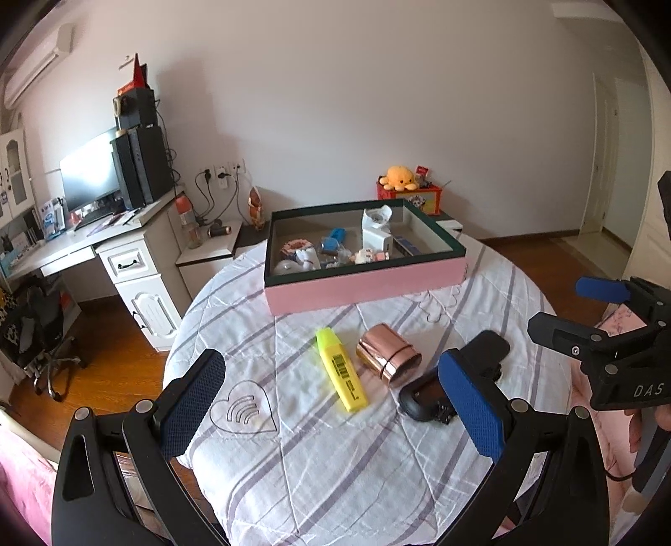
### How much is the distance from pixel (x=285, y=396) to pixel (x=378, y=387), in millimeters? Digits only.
92

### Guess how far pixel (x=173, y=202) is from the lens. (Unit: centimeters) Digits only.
108.5

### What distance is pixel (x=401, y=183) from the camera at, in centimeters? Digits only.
124.5

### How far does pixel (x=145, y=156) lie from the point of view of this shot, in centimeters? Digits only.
84.4

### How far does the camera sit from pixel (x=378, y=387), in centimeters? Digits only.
23.4

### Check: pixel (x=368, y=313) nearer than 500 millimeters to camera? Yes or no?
Yes

